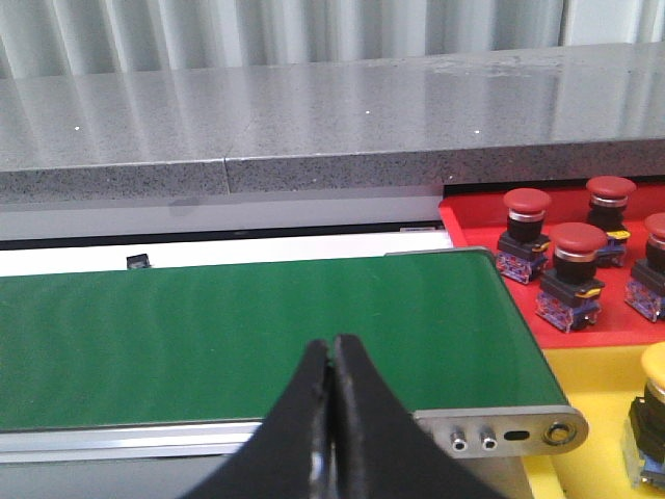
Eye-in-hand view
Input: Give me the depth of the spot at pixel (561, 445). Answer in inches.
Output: 9.7
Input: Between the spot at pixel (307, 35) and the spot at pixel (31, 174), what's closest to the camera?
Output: spot at pixel (31, 174)
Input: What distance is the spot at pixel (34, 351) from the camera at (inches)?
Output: 12.1
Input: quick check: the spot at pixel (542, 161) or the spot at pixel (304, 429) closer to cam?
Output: spot at pixel (304, 429)
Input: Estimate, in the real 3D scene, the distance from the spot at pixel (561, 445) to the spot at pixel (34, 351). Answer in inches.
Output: 11.5
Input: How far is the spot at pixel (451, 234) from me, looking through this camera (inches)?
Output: 19.0
